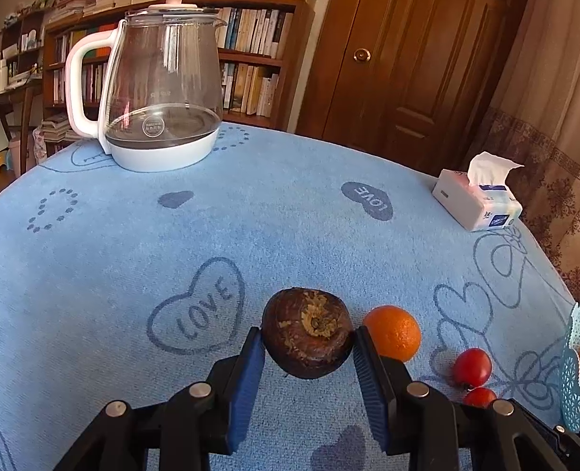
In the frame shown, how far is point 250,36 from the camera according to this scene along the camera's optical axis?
978 millimetres

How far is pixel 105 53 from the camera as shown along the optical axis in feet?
3.587

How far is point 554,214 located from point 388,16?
3.365 ft

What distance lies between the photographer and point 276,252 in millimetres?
233

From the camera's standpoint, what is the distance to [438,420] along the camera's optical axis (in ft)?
0.188

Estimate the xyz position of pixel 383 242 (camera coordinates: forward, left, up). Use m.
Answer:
(0.271, -0.090, -0.006)

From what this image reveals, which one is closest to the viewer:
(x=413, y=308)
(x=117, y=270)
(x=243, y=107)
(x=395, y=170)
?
(x=117, y=270)

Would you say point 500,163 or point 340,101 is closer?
point 500,163

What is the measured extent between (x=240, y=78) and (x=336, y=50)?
17.07 inches

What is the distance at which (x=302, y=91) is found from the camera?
4.030ft

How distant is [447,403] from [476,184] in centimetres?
36.5

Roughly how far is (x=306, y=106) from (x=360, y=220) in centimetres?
113.3

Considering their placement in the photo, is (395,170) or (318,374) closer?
(318,374)

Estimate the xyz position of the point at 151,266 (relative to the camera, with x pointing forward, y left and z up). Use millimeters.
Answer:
(196, 102, -21)

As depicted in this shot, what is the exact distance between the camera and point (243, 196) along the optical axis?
285 mm

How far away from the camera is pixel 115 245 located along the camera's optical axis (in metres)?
0.202

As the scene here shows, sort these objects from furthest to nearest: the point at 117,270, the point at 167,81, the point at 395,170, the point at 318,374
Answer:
the point at 395,170
the point at 167,81
the point at 117,270
the point at 318,374

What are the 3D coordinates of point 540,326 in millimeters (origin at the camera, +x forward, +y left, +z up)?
(217, -271, -92)

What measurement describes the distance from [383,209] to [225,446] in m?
0.304

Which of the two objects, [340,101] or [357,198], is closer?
[357,198]

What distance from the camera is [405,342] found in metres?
0.153

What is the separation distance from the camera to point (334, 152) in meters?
0.421

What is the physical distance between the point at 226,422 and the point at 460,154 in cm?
144.0
